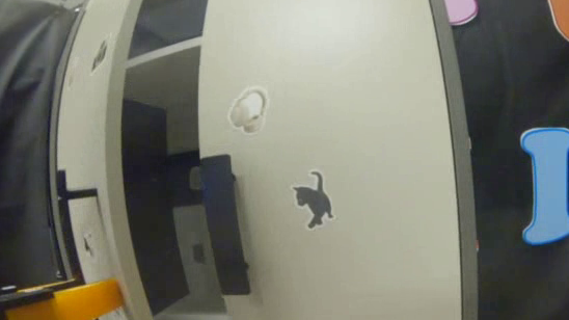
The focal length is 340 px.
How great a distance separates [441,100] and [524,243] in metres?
0.534

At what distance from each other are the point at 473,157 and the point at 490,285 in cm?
33.4

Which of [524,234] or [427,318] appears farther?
[524,234]

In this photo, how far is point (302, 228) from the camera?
0.310m

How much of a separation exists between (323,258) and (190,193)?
43.1 centimetres

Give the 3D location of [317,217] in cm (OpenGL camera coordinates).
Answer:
(3.0, -6.1, -30.7)

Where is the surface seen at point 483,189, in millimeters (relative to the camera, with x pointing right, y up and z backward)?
(409, -60, -597)

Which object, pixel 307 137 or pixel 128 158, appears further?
pixel 128 158

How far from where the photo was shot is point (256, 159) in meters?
0.326

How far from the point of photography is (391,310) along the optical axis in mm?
283

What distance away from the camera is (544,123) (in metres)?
0.558

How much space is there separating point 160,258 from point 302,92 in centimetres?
47.1

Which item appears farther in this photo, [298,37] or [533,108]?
[533,108]

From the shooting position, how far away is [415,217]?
0.283 metres

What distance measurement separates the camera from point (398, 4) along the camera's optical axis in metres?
0.305

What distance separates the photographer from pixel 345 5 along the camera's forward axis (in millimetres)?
319

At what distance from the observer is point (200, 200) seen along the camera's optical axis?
0.658m

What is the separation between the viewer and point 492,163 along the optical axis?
0.593m

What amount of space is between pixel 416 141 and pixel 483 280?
0.532 meters

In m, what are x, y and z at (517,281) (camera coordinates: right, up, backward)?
(0.513, -0.300, -0.558)

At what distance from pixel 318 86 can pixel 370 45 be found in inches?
2.78
